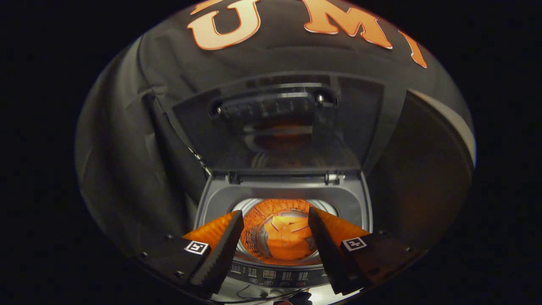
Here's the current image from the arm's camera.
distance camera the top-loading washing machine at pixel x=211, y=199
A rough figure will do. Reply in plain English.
The distance between the camera and the top-loading washing machine at pixel x=211, y=199 comes out to 293 millimeters.
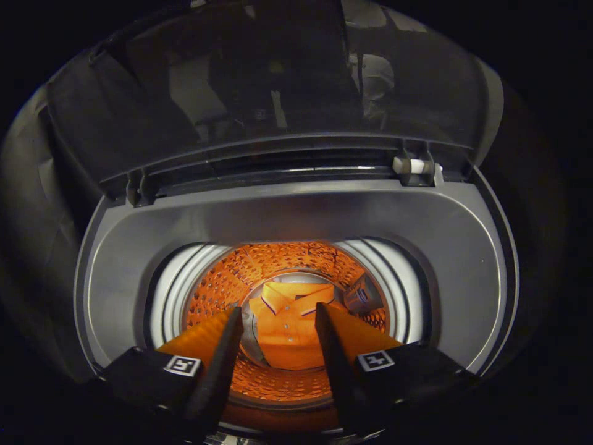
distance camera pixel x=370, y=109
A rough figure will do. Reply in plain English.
The distance between the camera and pixel x=370, y=109 comes out to 98 millimeters.
